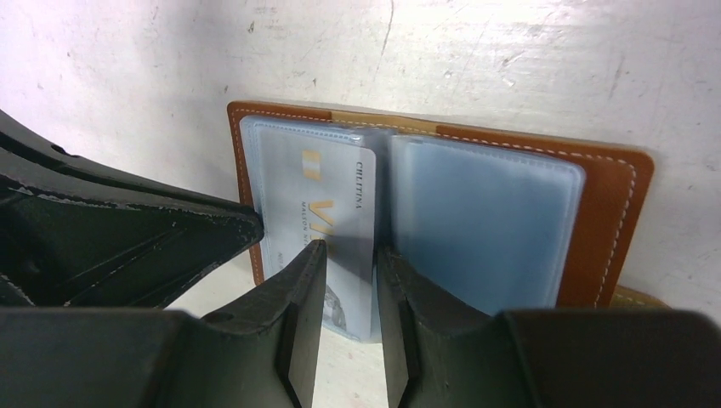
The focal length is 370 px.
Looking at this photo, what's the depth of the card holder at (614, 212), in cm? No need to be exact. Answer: 10 cm
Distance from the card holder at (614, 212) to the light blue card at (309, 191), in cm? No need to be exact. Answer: 10 cm
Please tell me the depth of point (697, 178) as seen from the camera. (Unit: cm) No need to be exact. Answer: 9 cm
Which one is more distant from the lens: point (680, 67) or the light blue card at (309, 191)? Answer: the light blue card at (309, 191)
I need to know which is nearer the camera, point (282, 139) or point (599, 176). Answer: point (599, 176)
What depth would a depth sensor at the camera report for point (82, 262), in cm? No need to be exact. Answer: 13 cm
